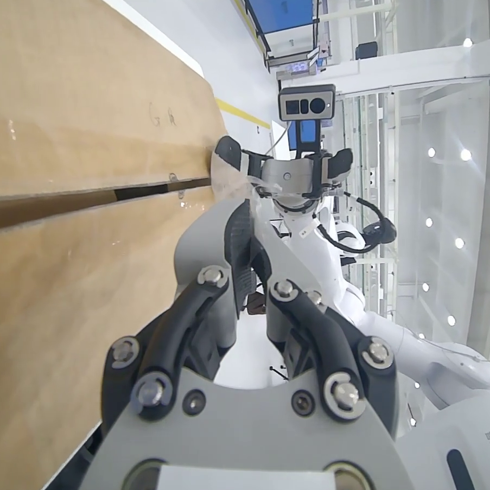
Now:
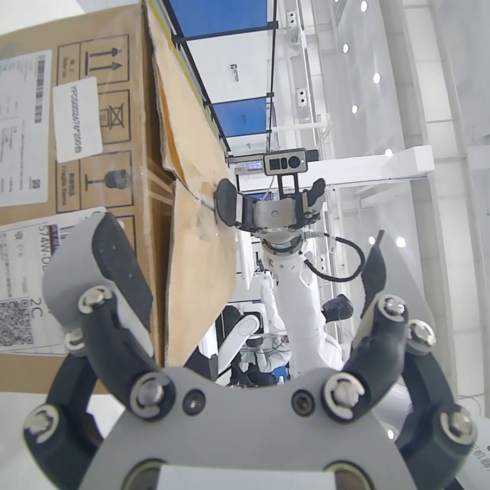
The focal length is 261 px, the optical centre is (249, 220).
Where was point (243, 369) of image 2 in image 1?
hidden
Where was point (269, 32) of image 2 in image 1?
out of view
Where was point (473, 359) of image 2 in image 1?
out of view
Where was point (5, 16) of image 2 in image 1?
out of view
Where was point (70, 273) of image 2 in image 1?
moved
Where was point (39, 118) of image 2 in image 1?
out of view
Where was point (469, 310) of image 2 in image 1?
out of view
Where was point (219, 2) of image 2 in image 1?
out of view
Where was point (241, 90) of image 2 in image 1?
out of view
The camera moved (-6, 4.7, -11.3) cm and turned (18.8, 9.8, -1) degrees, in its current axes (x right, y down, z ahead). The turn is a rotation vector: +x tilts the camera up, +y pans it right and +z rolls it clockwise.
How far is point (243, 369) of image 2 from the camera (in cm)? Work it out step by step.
Same point in image 1: hidden, so can't triangulate
Depth by eye ≈ 263.0 cm
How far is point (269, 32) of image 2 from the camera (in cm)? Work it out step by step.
Same point in image 1: out of view, so can't triangulate
Depth by eye ≈ 279.6 cm
